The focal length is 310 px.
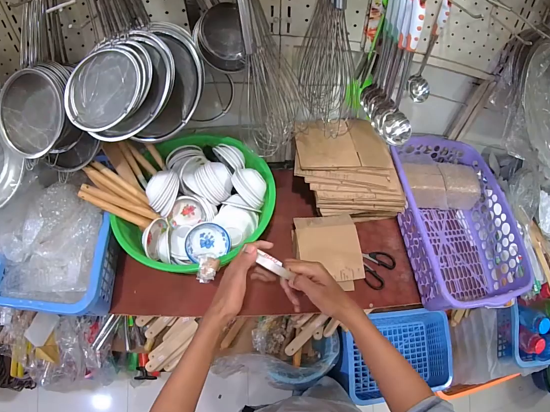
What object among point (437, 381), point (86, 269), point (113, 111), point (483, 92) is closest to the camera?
point (113, 111)

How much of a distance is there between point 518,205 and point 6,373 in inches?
81.85

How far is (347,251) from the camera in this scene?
60.8cm

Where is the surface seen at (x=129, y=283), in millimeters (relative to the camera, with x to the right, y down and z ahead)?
(-333, 172, 634)

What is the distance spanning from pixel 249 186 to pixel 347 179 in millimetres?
207

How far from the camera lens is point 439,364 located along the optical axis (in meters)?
0.927

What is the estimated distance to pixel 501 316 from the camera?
0.804m

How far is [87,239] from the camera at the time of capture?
528mm

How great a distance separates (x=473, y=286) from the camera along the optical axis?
661 mm

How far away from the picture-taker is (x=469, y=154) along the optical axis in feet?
2.512

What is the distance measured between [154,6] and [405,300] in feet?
2.620

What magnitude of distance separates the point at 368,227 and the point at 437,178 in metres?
0.233

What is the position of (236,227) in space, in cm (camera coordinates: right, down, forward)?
(-7.3, 4.1, 58.0)

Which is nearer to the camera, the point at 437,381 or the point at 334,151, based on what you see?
the point at 334,151

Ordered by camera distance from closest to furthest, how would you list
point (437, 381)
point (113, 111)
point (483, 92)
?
point (113, 111)
point (483, 92)
point (437, 381)

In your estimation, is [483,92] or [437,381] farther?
[437,381]

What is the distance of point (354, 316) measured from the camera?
1.377 ft

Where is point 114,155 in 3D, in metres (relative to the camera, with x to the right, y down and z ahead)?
(-0.350, -0.120, 0.609)

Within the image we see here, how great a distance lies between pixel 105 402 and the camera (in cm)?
278.0

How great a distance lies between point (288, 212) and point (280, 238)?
0.235ft

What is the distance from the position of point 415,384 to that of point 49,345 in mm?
1084

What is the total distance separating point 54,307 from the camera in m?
0.454

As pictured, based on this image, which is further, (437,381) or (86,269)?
(437,381)
